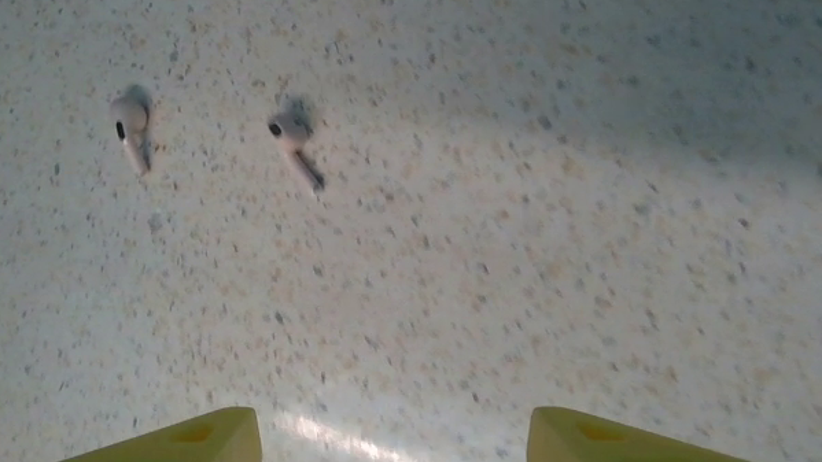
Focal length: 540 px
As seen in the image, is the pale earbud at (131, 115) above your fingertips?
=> Yep.
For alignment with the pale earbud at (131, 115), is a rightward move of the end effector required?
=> nope
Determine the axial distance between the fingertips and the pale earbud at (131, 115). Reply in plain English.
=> Only counting the approach direction, the pale earbud at (131, 115) is forward of the fingertip plane by 15.3 centimeters.
